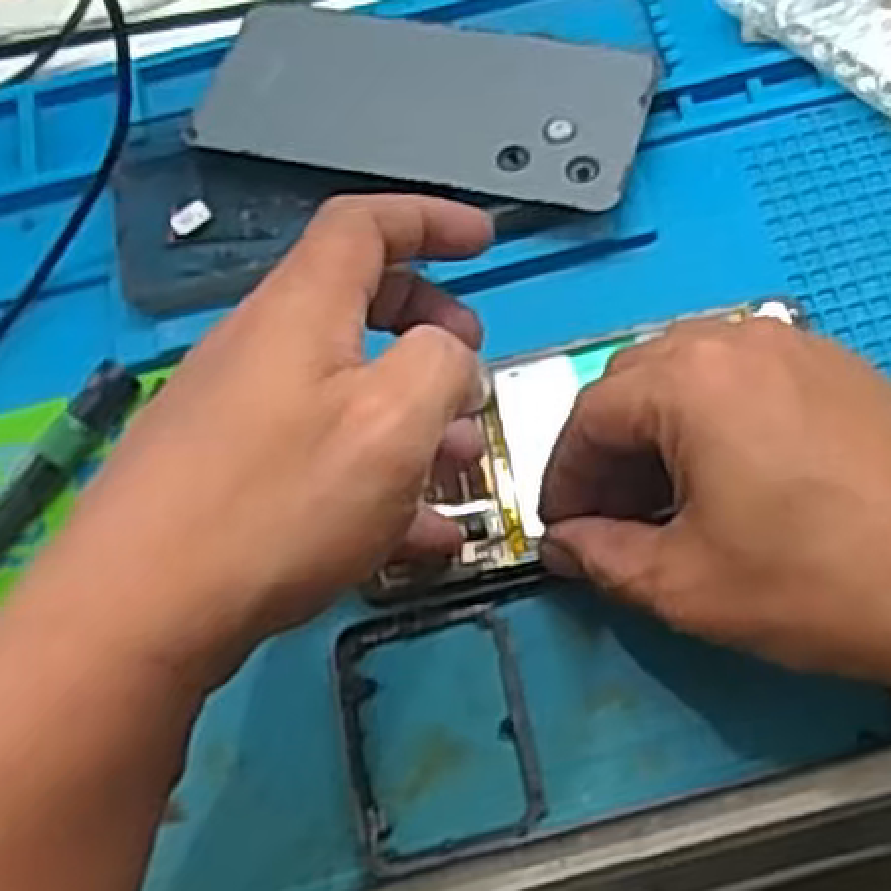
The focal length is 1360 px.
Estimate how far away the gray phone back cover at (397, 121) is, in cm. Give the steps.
Endpoints: (211, 79), (641, 139)
Actual size ≈ 15.6 cm
Size in pixels = √((641 − 211)² + (139 − 79)²) = 434 px
Distance = focal length × actual size / size in pixels = 1360 × 15.6 / 434 = 48.9 cm
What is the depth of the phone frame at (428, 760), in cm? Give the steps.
Endpoints: (416, 617), (455, 859)
Actual size ≈ 7.2 cm
Size in pixels = √((455 − 416)² + (859 − 617)²) = 245 px
Distance = focal length × actual size / size in pixels = 1360 × 7.2 / 245 = 40.0 cm
